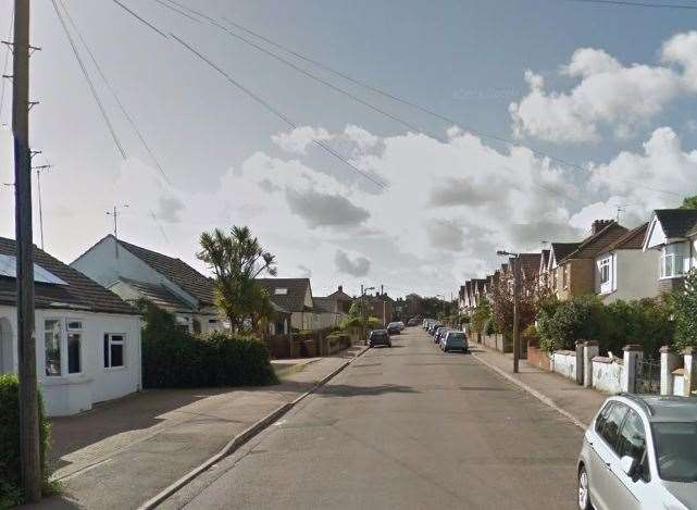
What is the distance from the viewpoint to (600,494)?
682 cm

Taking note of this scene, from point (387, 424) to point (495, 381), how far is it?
491 inches

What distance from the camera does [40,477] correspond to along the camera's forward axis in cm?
859

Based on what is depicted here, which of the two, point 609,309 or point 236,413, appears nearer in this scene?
point 236,413

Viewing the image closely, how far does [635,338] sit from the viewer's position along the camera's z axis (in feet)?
87.6

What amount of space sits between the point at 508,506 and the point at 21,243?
625cm

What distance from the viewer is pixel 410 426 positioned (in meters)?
14.6

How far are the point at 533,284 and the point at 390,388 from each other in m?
23.8

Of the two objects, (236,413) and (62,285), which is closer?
(236,413)

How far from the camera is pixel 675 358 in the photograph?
16.0 meters

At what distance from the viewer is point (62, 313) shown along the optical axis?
58.5 ft

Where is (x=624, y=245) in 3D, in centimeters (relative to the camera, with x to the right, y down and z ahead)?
(1628, -58, 4294)

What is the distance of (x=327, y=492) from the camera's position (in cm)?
898

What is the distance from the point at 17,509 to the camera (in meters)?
8.09

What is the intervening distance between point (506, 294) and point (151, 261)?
70.7ft

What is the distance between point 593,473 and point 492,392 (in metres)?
15.2

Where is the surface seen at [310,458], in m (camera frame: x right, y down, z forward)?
(-0.60, 3.19, 11.42)

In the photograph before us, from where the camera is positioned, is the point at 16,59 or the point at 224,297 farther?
the point at 224,297

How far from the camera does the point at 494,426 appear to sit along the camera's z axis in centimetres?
1461

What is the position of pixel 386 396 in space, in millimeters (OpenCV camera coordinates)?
(1088, 4043, 20828)

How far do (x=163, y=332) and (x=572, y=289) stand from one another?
101ft

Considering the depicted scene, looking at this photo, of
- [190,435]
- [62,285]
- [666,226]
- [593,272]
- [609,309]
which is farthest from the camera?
[593,272]

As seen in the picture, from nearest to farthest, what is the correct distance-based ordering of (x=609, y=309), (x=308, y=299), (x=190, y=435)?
1. (x=190, y=435)
2. (x=609, y=309)
3. (x=308, y=299)
